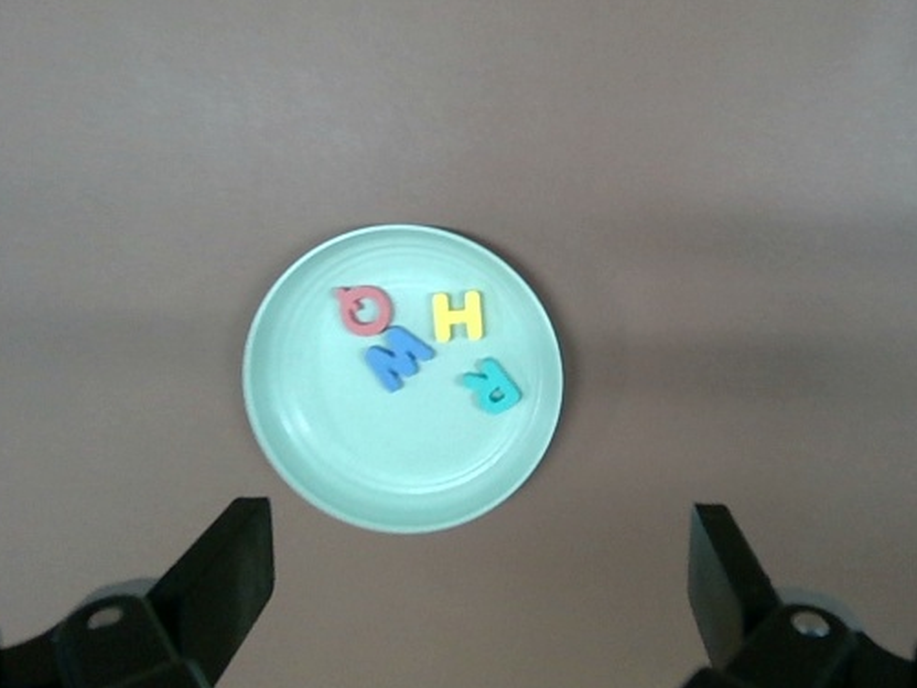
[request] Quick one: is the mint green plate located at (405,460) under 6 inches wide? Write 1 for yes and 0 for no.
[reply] 0
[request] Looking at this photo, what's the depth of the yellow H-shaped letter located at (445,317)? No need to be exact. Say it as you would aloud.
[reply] Eighteen inches.
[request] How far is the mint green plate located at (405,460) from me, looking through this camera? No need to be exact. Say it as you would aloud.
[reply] Nineteen inches.
